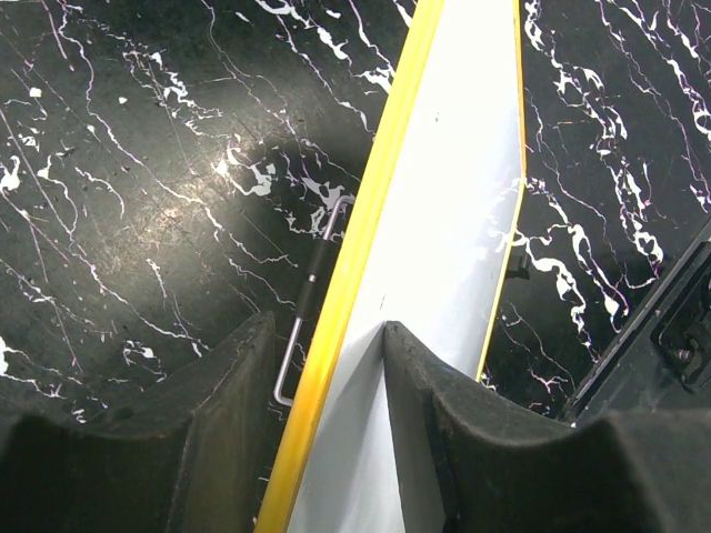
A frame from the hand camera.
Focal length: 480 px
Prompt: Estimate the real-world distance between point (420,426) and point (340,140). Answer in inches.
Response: Close to 11.9 inches.

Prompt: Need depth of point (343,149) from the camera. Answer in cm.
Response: About 35.7 centimetres from the camera.

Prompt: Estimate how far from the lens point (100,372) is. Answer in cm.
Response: Estimated at 28.9 centimetres.

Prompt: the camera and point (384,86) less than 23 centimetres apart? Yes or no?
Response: No.

